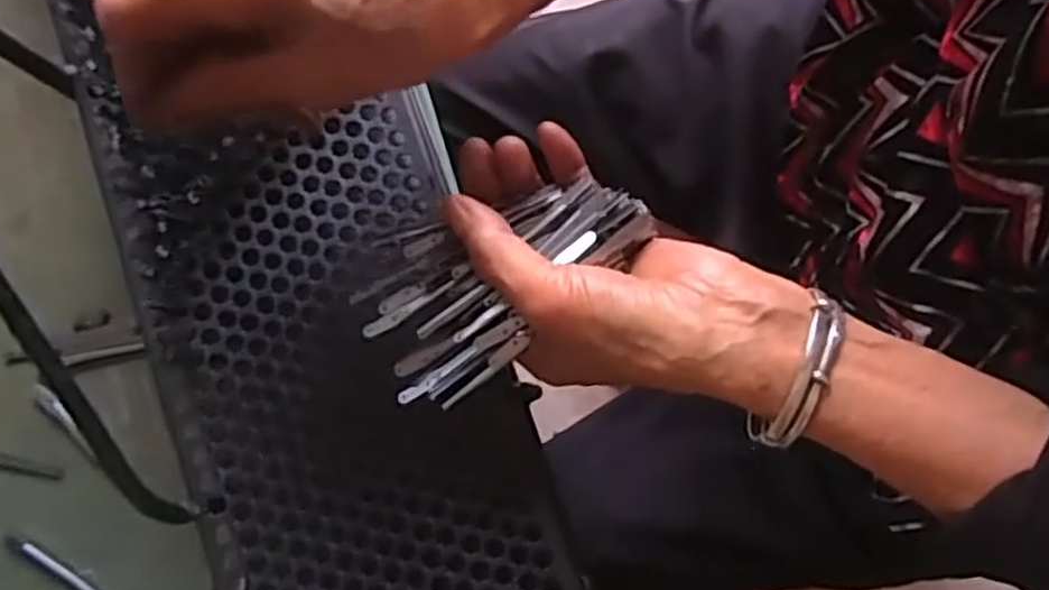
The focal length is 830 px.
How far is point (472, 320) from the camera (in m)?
0.32
